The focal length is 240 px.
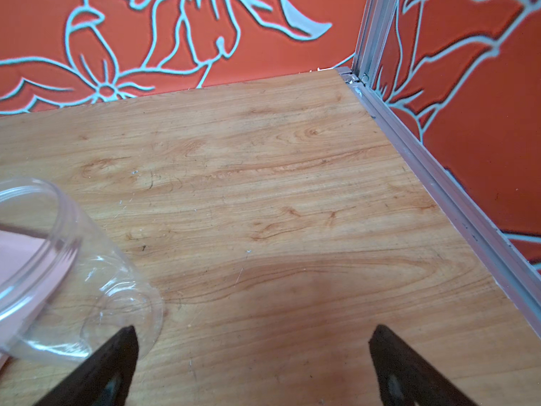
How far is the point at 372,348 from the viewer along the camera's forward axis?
101mm

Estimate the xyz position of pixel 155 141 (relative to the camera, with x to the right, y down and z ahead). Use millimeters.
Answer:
(-157, -78, 316)

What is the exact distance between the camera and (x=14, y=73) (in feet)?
1.175

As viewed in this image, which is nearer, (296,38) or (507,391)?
(507,391)

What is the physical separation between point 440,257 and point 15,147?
528 millimetres

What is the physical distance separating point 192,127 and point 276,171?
145 mm

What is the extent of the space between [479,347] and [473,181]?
0.665 ft

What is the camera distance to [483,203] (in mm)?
296

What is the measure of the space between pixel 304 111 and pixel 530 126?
228 millimetres

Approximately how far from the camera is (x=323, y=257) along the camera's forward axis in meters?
0.213

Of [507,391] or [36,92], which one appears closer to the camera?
[507,391]

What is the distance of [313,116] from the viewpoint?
341mm

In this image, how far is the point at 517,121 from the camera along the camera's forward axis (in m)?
0.248

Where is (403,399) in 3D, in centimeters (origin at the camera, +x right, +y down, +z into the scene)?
(4.4, 6.1, 8.4)

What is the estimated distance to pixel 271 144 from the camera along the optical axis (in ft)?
1.009

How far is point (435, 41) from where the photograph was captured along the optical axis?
32.4 cm

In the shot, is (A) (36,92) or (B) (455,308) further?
(A) (36,92)

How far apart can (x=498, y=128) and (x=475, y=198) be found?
7.9 cm

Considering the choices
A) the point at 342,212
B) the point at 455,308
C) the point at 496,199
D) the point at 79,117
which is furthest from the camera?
the point at 79,117

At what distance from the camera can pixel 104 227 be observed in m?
0.232

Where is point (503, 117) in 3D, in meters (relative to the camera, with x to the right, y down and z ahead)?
(0.233, -0.080, 0.258)

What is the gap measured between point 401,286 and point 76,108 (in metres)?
0.499

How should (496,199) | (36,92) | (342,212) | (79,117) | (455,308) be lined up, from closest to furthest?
(455,308) → (342,212) → (496,199) → (79,117) → (36,92)
